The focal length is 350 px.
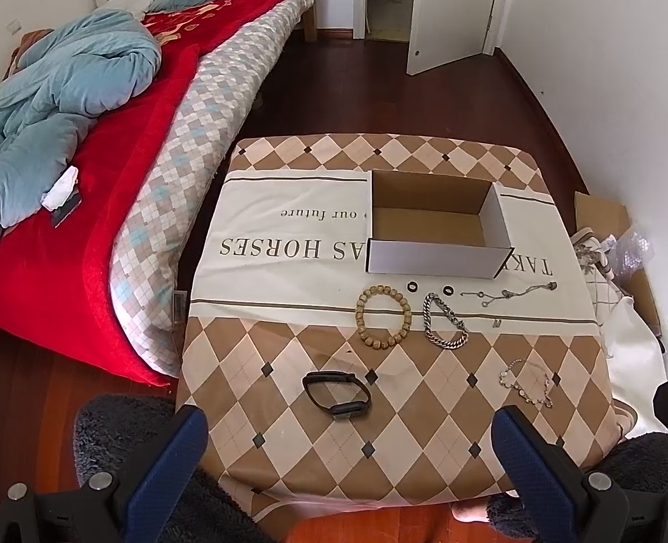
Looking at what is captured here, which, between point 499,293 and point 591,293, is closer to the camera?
point 499,293

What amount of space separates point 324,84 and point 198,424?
69.87 inches

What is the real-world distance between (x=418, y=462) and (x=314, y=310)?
0.718 feet

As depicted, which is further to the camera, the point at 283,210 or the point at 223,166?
the point at 223,166

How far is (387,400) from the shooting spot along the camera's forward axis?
1.191ft

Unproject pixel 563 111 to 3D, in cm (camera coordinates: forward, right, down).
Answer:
(118.2, 100.8, -75.4)

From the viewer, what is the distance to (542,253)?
0.463m

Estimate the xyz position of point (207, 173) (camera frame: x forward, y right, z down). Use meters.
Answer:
(0.613, -0.241, -0.191)

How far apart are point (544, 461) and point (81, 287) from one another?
22.70 inches

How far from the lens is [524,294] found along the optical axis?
0.427 meters

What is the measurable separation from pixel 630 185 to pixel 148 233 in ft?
4.288

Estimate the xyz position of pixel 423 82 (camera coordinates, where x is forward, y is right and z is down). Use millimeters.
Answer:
(1579, 451, -1002)

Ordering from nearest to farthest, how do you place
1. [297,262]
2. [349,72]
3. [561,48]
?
[297,262]
[561,48]
[349,72]

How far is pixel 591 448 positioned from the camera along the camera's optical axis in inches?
12.12

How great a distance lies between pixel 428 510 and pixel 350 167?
0.744 metres

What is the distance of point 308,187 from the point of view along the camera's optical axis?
53.7 centimetres

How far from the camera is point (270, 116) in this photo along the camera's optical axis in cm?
142.9

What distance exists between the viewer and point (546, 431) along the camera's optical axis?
0.328 meters

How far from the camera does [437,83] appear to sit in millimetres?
1576

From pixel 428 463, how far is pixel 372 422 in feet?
0.257

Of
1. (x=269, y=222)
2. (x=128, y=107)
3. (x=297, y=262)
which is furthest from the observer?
(x=128, y=107)

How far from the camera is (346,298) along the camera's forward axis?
0.433 metres

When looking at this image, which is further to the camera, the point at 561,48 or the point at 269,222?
the point at 561,48
